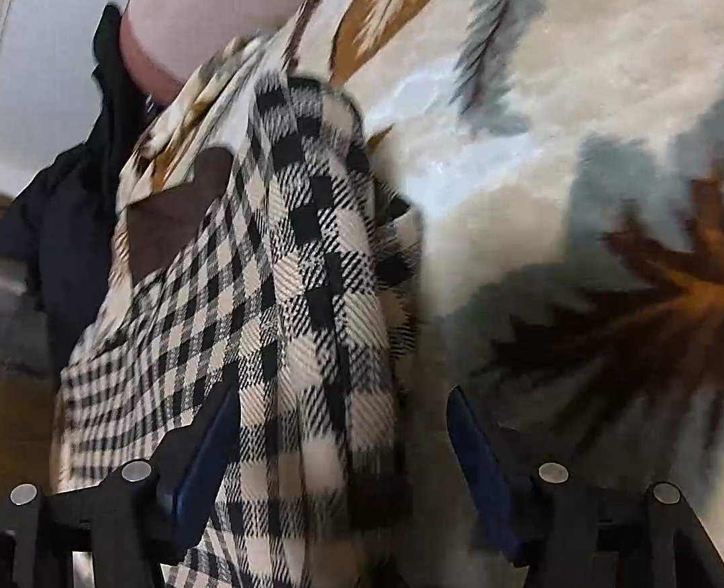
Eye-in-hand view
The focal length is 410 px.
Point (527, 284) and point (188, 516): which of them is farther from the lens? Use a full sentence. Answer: Between point (188, 516) and point (527, 284), the one that lies farther from the camera is point (527, 284).
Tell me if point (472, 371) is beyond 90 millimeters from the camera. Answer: yes
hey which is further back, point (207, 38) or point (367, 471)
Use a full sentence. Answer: When point (207, 38) and point (367, 471) are compared by camera distance, the farther is point (207, 38).
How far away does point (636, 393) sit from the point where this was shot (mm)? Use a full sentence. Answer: Relative to the camera, point (636, 393) sits at a depth of 108 millimeters.
